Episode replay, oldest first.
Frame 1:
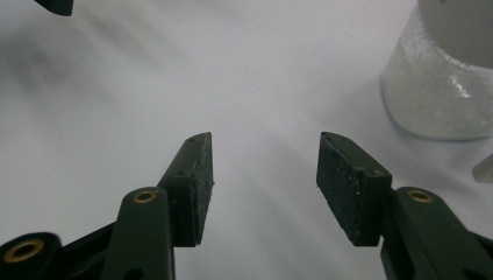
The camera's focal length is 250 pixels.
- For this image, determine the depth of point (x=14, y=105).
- Close to 245 mm.
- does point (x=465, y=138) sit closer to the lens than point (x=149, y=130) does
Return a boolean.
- True
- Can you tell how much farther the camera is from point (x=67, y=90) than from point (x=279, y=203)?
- 82 mm more distance.
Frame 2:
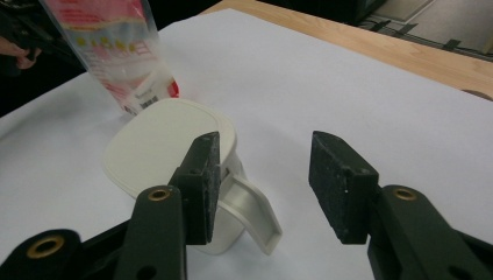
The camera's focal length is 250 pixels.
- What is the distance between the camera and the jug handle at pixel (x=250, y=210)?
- About 156 mm from the camera.
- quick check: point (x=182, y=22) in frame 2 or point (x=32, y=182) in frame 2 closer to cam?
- Point (x=32, y=182) in frame 2, by the look of it.
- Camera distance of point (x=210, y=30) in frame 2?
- 491 mm, roughly.
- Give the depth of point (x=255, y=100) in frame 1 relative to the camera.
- Point (x=255, y=100) in frame 1 sits about 206 mm away.
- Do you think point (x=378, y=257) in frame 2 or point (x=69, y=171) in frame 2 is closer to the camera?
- Point (x=378, y=257) in frame 2, by the look of it.
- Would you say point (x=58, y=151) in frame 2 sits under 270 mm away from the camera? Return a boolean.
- False
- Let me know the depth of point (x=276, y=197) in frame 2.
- I'd say 242 mm.
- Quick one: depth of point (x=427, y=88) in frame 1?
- Approximately 188 mm.
